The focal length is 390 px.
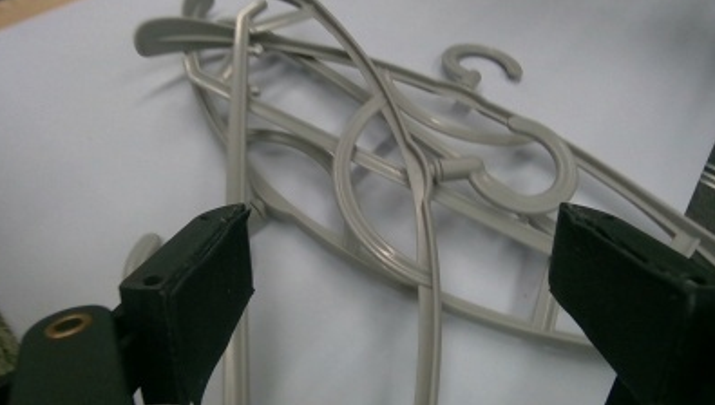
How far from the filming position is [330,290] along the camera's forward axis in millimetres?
208

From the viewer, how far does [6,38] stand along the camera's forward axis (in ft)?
1.062

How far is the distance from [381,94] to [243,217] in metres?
0.194

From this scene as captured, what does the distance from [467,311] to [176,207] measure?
0.577ft

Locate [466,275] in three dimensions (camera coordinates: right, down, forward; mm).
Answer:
(59, 40, 214)

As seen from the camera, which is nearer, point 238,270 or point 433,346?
point 238,270

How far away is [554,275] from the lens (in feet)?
0.304

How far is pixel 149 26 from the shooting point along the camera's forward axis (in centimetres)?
26.4

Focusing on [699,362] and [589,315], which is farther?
[589,315]

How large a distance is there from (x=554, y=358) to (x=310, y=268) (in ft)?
0.430

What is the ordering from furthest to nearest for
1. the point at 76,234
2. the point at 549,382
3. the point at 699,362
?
the point at 76,234 > the point at 549,382 > the point at 699,362

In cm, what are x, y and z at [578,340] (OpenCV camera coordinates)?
(10.7, 6.7, 18.8)

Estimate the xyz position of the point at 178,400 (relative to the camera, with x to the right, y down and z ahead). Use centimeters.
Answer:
(-3.1, 3.4, 6.7)

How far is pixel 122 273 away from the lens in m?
0.209

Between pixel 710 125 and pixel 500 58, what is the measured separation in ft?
0.526

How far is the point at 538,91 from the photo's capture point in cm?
30.5

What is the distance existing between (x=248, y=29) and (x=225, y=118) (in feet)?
0.254

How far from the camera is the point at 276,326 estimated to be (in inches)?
7.72

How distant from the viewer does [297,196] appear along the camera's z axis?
24.1cm

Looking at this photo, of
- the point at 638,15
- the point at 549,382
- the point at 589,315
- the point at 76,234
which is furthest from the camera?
the point at 638,15

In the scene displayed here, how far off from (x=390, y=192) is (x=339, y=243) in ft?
0.170

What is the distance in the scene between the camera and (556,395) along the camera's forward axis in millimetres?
181

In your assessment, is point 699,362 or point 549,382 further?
point 549,382
